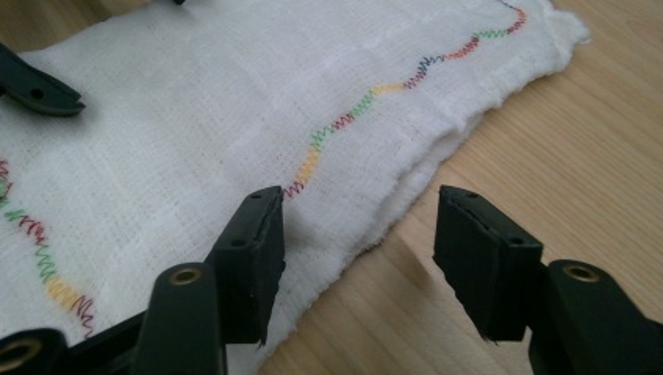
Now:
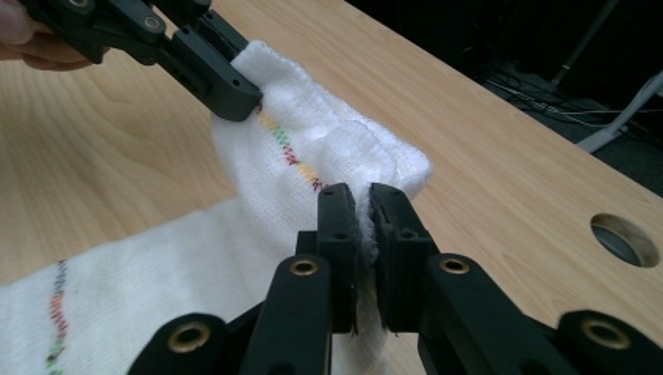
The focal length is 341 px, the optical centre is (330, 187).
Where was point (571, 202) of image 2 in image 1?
out of view
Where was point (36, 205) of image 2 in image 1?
out of view
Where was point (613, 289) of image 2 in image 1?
out of view
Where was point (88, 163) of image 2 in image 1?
out of view
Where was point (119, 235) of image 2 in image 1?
out of view
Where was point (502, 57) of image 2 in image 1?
out of view
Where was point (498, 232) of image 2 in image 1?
out of view
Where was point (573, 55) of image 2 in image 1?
out of view
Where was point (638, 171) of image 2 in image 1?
out of view
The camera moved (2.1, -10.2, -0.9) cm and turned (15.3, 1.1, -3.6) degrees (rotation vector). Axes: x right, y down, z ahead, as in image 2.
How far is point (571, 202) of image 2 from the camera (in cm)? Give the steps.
Same point in image 1: out of view, so can't triangulate
Depth ≈ 28.3 cm
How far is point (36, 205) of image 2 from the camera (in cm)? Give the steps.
Same point in image 1: out of view, so can't triangulate
Depth ≈ 21.0 cm
